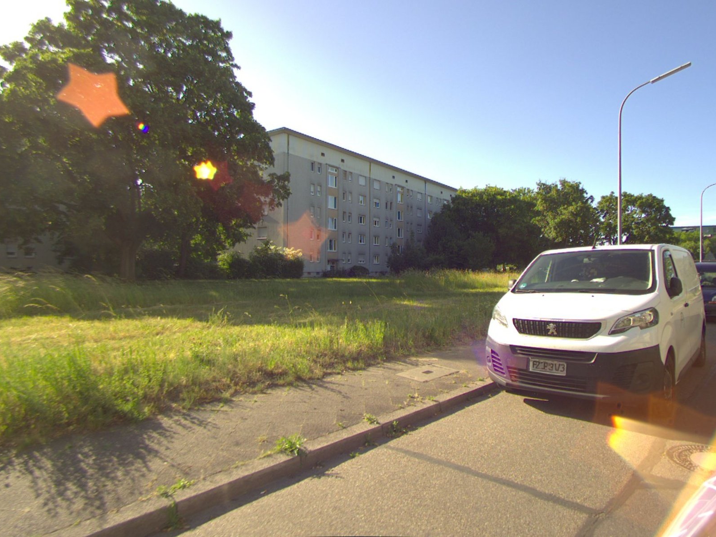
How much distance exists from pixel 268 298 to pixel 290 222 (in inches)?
1432

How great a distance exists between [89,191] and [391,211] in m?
51.0

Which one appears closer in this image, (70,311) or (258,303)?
(70,311)

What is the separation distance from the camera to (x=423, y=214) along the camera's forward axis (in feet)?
251

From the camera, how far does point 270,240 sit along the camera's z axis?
48625 mm

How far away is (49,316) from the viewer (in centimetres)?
958

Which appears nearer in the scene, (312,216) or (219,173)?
(219,173)

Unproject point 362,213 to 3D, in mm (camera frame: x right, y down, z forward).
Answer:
(606, -7431, 62192)

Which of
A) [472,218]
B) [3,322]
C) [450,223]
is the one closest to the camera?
[3,322]

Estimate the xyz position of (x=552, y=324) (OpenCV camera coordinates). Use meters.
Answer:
(2.07, 0.57, 4.72)

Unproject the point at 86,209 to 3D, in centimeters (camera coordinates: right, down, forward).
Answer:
(-1192, -251, 1956)

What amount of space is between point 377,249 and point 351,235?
6.51 meters

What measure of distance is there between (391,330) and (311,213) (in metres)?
46.8

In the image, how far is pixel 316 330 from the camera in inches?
292

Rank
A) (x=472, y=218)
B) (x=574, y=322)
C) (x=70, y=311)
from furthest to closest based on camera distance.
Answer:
(x=472, y=218), (x=70, y=311), (x=574, y=322)

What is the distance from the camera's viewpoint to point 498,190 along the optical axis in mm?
64875

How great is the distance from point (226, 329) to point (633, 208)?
79.1 m

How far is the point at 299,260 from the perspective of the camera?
151 ft

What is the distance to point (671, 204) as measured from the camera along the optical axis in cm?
6956

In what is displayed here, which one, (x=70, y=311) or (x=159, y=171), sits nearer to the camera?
(x=70, y=311)

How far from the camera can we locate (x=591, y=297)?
483cm

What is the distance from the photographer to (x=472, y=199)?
6490 cm

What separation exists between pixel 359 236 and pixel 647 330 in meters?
57.7
